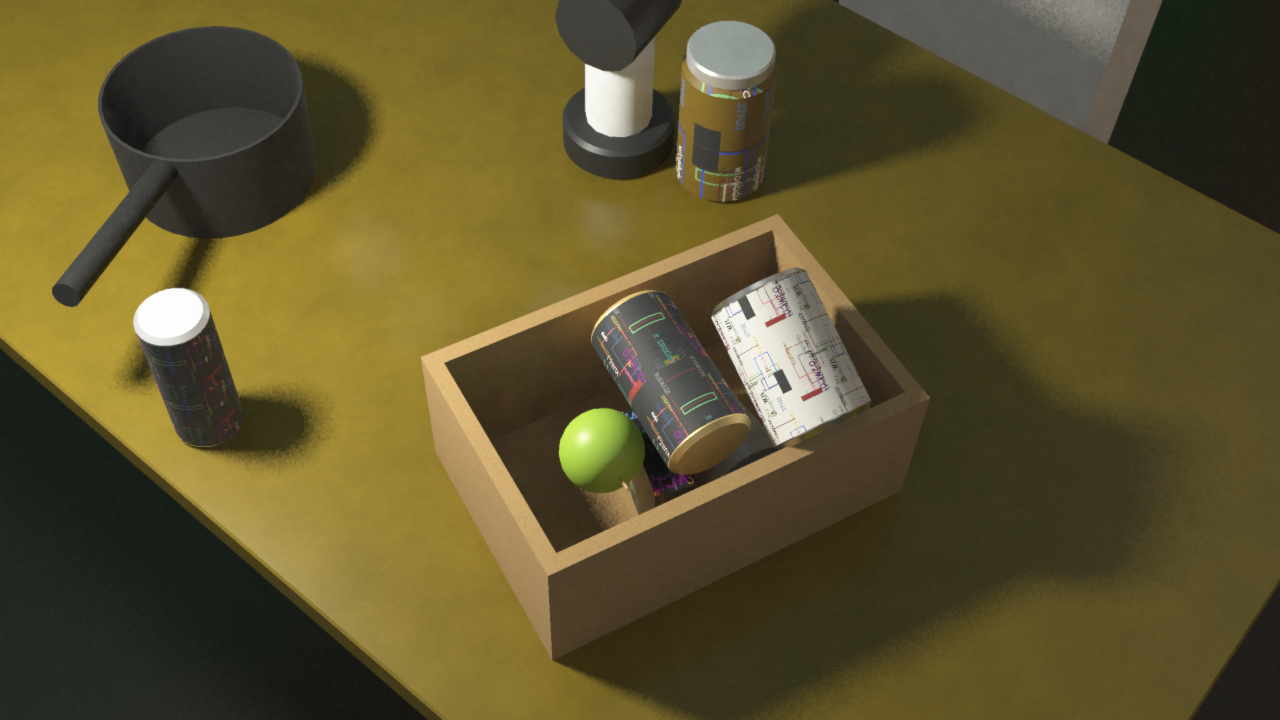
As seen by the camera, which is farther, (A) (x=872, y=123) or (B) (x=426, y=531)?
(A) (x=872, y=123)

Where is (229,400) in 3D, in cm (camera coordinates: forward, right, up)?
(109.7, -31.1, -3.1)

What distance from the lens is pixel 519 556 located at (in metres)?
0.981

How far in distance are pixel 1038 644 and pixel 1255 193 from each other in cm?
187.8

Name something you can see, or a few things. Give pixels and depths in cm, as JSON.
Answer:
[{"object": "can", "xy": [670, 382], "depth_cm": 99.0}]

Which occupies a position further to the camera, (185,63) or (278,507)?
(185,63)

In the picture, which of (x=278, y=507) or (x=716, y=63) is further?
(x=716, y=63)

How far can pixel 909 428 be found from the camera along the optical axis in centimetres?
103.6

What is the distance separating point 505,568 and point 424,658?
8.5cm

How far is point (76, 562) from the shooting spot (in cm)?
211.4

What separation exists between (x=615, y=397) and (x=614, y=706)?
262mm

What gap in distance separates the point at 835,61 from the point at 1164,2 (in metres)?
1.842

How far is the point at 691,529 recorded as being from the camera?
3.208 feet

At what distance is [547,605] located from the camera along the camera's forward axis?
959mm

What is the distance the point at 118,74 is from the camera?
4.096 feet

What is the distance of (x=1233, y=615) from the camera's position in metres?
1.052

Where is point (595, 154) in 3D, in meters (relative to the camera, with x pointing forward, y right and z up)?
(1.286, -0.040, 0.182)

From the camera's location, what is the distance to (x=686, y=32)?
1436mm
